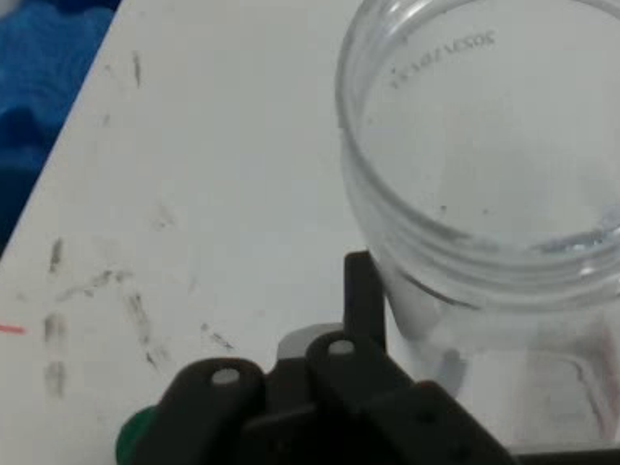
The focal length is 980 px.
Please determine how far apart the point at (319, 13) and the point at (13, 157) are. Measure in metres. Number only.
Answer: 0.257
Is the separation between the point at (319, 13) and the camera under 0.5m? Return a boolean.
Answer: False
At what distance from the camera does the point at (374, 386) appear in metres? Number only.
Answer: 0.135
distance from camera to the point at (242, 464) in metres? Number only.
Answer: 0.139
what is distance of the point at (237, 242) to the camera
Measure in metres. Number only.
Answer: 0.602
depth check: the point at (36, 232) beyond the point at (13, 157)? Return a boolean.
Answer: False
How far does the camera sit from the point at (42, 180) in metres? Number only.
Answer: 0.640
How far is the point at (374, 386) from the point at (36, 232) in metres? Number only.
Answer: 0.516
